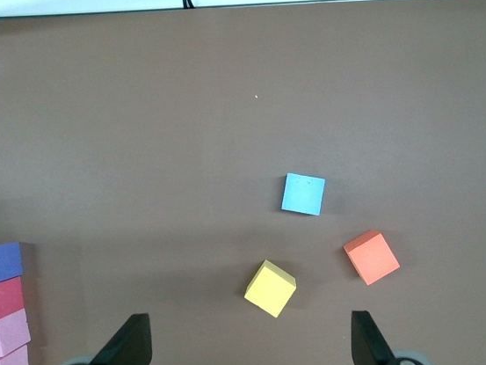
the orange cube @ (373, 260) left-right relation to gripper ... right
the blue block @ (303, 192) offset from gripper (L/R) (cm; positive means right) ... +6.2
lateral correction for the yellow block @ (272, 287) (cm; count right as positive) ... +1.3
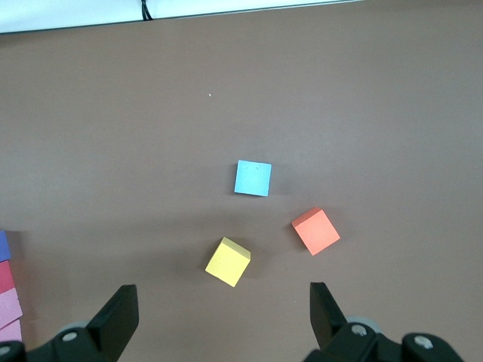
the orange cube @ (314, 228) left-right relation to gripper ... right
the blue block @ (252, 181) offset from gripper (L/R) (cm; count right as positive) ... +3.1
